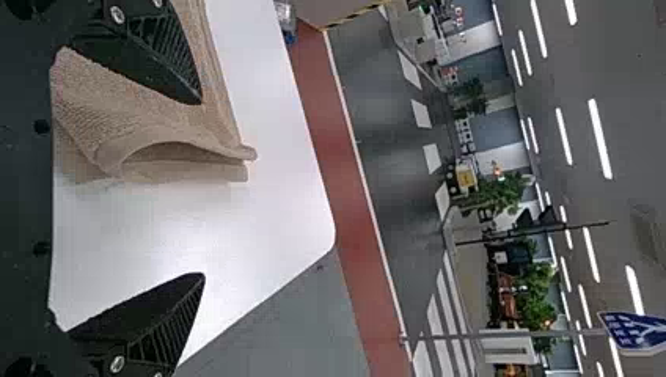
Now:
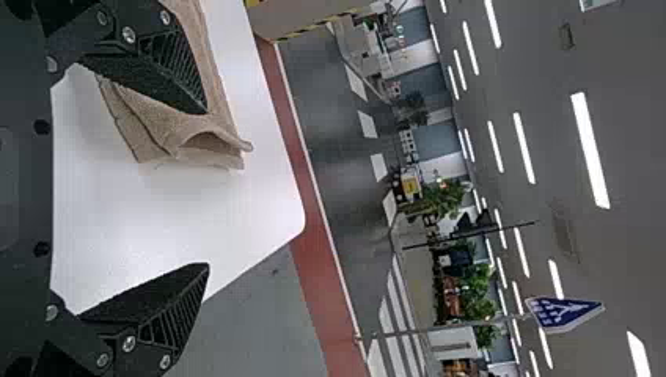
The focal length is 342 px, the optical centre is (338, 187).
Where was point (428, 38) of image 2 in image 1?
[489, 19]
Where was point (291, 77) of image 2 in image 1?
[340, 66]
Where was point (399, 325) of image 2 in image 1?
[449, 328]
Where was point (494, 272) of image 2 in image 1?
[556, 273]
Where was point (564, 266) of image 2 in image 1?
[645, 273]
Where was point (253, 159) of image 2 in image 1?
[268, 163]
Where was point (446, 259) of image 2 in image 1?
[503, 256]
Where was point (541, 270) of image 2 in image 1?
[615, 276]
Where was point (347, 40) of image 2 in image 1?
[401, 25]
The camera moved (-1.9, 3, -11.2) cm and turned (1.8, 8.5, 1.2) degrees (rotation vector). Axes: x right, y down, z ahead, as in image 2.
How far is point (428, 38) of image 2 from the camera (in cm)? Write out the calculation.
Match in image 1: (489, 19)
Lens distortion: small
Without the rotation = (489, 19) rotated by (-1.8, -8.5, -1.2) degrees = (427, 38)
Disparity in x = 427 - 428 = -1 px, too small to triangulate
Depth by eye ≈ 1427.2 cm
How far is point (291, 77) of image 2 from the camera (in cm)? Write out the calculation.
Match in image 1: (340, 66)
Lens distortion: small
Without the rotation = (340, 66) rotated by (-1.8, -8.5, -1.2) degrees = (287, 77)
Disparity in x = 287 - 291 = -4 px, too small to triangulate
Depth by eye ≈ 341.9 cm
